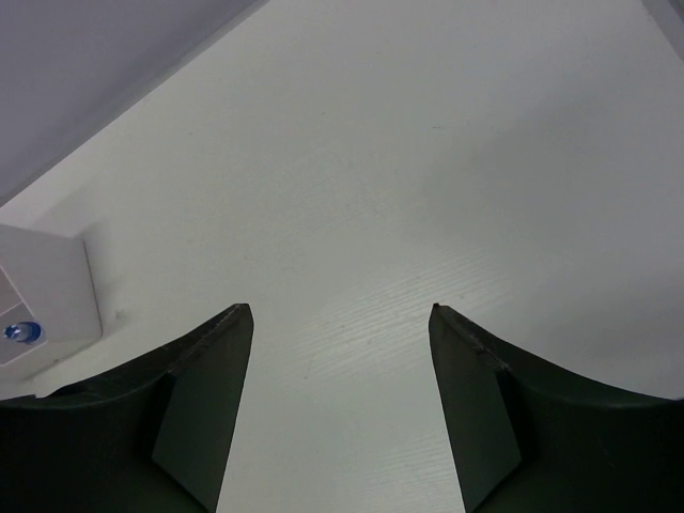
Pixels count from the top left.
Estimate the true distance between the spot at pixel 470,28 and the containers at 43,284. In inches, please.
21.1 inches.

Say which is more distant from the camera: the spot at pixel 160,182 or the spot at pixel 470,28.
The spot at pixel 160,182.

The containers at 43,284 vs the spot at pixel 592,353, which is nearer the lens?
The spot at pixel 592,353.

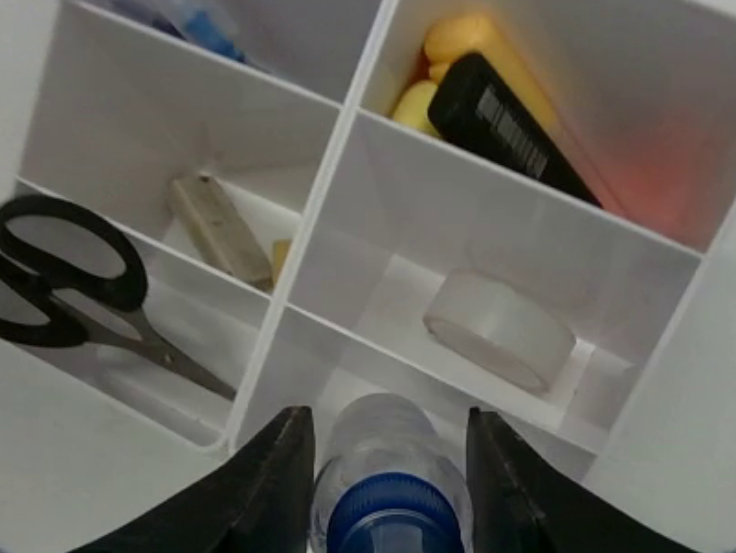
Estimate the true distance between the spot at pixel 153,531 and the spot at pixel 193,191. In inches, please.
8.9 inches.

Say which is more distant from the camera: the spot at pixel 279,447 or the spot at pixel 193,191.
The spot at pixel 193,191.

The spot at pixel 465,381 vs the spot at pixel 153,531, which is nearer the lens?
The spot at pixel 153,531.

